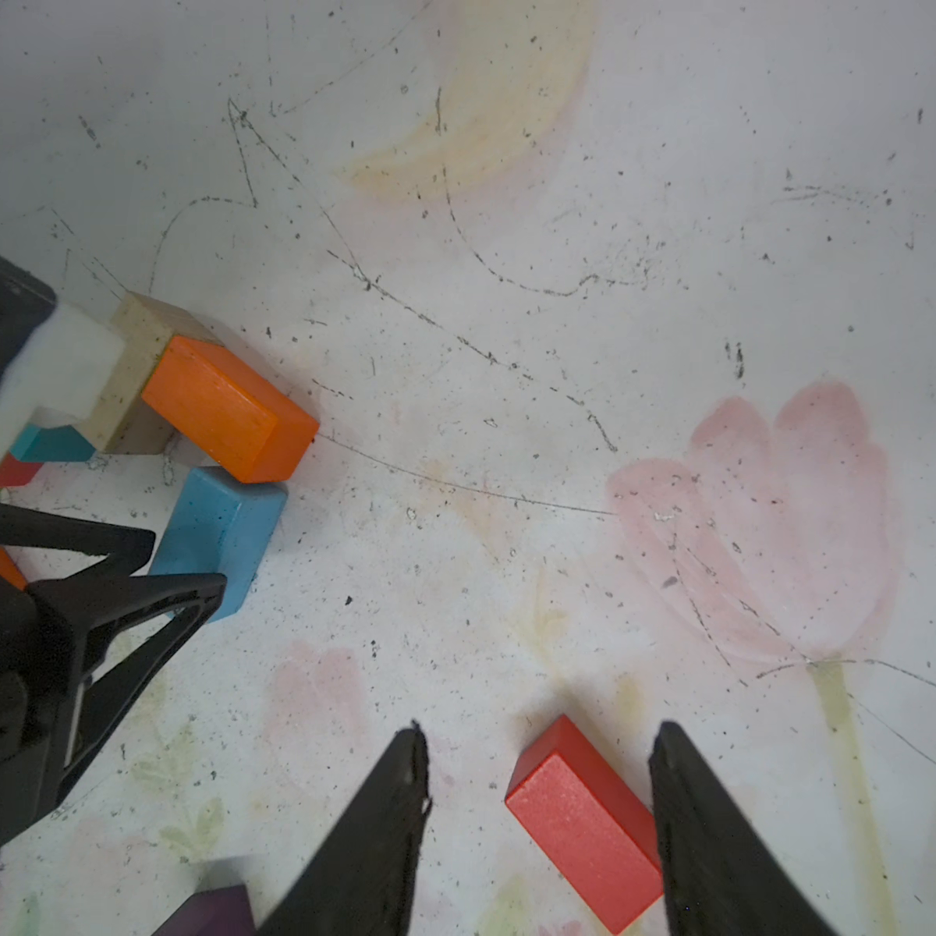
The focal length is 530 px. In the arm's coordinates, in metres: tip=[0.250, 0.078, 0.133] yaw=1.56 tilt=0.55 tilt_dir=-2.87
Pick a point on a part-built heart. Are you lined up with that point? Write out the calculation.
Part-built heart: at (229, 411)
Going straight down, the gripper lands at: (586, 613)
Offset right in the picture ≈ -0.141 m
Offset up in the picture ≈ 0.075 m
Picture right, in the arm's axes = (cos(yaw), sin(yaw)) = (cos(1.56), sin(1.56)) = (0.011, 1.000)
Picture up, in the arm's axes = (-sin(yaw), cos(yaw)) = (-1.000, 0.011)
Move = offset right × picture right + offset up × picture up = -0.141 × (0.011, 1.000) + 0.075 × (-1.000, 0.011) = (-0.077, -0.140) m
New position = tip + move = (0.250, 0.078) + (-0.077, -0.140) = (0.173, -0.062) m
Distance to move = √((-0.077)² + (-0.140)²) = 0.160 m
Lined up (within 0.02 m)? 0.160 ≥ 0.02, so no
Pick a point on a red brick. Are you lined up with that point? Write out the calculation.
Red brick: at (580, 817)
Going straight down, the gripper lands at: (586, 613)
Offset right in the picture ≈ 0.000 m
Offset up in the picture ≈ -0.062 m
Picture right, in the arm's axes = (cos(yaw), sin(yaw)) = (cos(1.56), sin(1.56)) = (0.011, 1.000)
Picture up, in the arm's axes = (-sin(yaw), cos(yaw)) = (-1.000, 0.011)
Move = offset right × picture right + offset up × picture up = 0.000 × (0.011, 1.000) + (-0.062) × (-1.000, 0.011) = (0.062, -0.001) m
New position = tip + move = (0.250, 0.078) + (0.062, -0.001) = (0.312, 0.077) m
Distance to move = √(0.062² + (-0.001)²) = 0.062 m
Lined up (within 0.02 m)? 0.062 ≥ 0.02, so no
